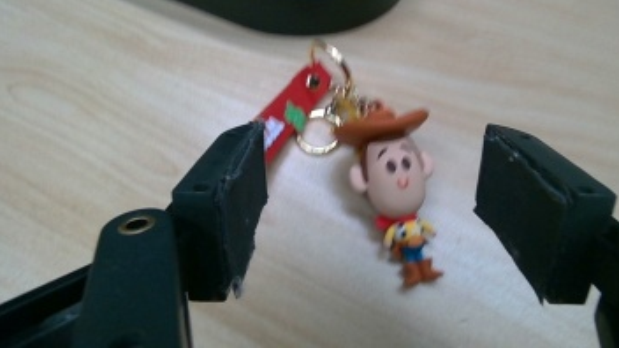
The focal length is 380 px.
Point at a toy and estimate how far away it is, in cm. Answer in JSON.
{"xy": [389, 176], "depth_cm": 15.0}
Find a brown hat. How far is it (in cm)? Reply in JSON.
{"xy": [380, 125], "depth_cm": 15.2}
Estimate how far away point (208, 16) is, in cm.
22.7
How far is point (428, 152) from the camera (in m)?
0.185
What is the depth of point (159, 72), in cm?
20.1
